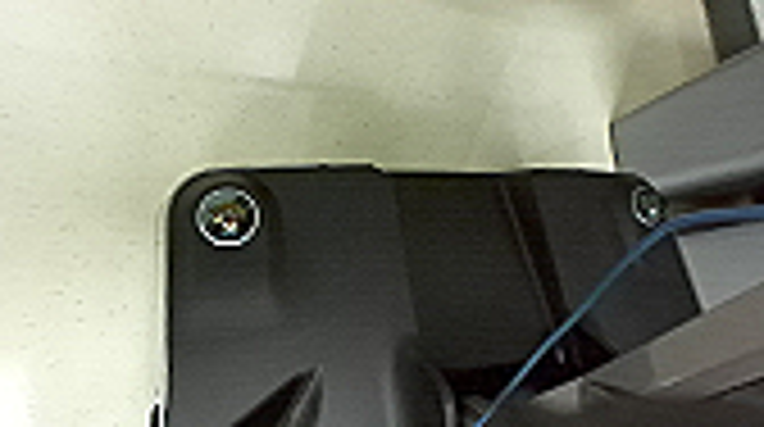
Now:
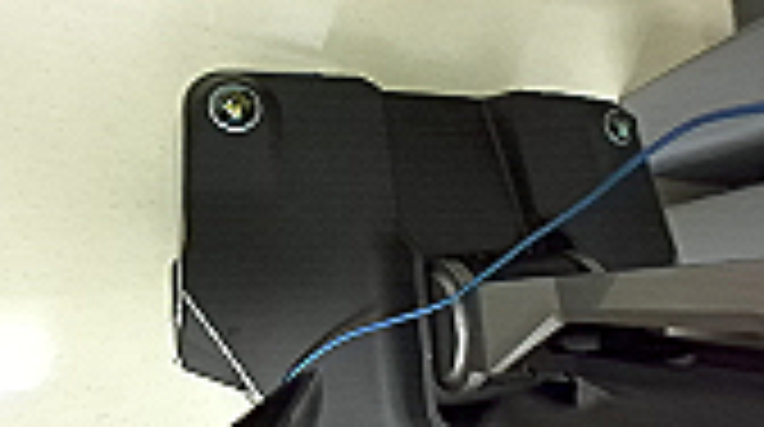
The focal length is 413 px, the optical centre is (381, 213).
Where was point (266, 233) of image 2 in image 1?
[266, 372]
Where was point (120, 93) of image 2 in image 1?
[92, 166]
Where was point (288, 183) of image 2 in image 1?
[291, 305]
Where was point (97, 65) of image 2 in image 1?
[67, 136]
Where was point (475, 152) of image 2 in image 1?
[495, 239]
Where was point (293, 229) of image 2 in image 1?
[298, 363]
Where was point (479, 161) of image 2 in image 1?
[500, 249]
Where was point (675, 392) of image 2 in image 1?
out of view
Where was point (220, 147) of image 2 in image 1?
[210, 266]
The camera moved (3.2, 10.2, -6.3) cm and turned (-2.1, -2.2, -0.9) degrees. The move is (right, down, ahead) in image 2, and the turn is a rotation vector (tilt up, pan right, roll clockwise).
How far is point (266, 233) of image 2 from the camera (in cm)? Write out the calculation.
In image 1: (266, 372)
Lens distortion: small
Corrected for the turn = (266, 372) rotated by (2.1, 2.2, 0.9) degrees = (282, 352)
Shift in y = 352 - 233 = 119 px
Pixels from centre = 352 - 213 = 139 px
Depth = (focal length * move down - pixels from centre * move ahead) / shift = (413 * 10.2 - 139 * (-6.3)) / 119 = (4212.6 - (-875.7)) / 119 = 5088.3 / 119 = 42.8 cm
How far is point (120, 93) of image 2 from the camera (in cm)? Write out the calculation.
In image 1: (92, 166)
Lens distortion: small
Corrected for the turn = (92, 166) rotated by (2.1, 2.2, 0.9) degrees = (115, 148)
Shift in y = 148 - 93 = 55 px
Pixels from centre = 148 - 213 = -65 px
Depth = (focal length * move down - pixels from centre * move ahead) / shift = (413 * 10.2 - (-65) * (-6.3)) / 55 = (4212.6 - 409.5) / 55 = 3803.1 / 55 = 69.1 cm
